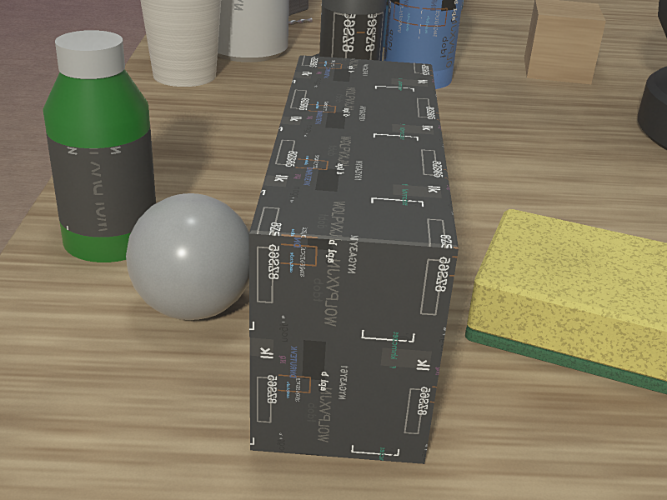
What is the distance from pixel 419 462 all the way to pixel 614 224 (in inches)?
9.10

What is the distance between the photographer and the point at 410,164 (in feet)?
0.978

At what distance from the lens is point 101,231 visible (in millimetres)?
396

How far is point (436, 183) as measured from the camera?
0.938ft

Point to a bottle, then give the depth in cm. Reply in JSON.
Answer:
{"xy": [97, 147], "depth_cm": 37.3}

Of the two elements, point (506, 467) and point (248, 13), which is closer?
point (506, 467)

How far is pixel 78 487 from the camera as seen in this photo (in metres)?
0.284

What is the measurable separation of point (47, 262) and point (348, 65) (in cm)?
17.9

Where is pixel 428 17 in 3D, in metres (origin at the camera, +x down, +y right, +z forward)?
(-0.175, 0.071, 0.606)

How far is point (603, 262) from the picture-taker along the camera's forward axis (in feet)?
1.203

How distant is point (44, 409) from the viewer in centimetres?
31.6

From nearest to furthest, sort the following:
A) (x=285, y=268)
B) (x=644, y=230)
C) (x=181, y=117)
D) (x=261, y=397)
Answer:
1. (x=285, y=268)
2. (x=261, y=397)
3. (x=644, y=230)
4. (x=181, y=117)

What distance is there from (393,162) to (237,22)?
1.285 ft

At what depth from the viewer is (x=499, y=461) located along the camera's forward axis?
305 mm

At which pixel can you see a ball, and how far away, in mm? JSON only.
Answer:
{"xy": [189, 257], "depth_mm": 334}

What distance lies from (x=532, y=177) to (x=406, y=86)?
17.5 cm

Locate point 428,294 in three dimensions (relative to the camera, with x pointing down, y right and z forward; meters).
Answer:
(0.014, 0.031, 0.260)

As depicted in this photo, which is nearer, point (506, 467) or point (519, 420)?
point (506, 467)

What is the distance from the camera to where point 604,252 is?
0.374 meters
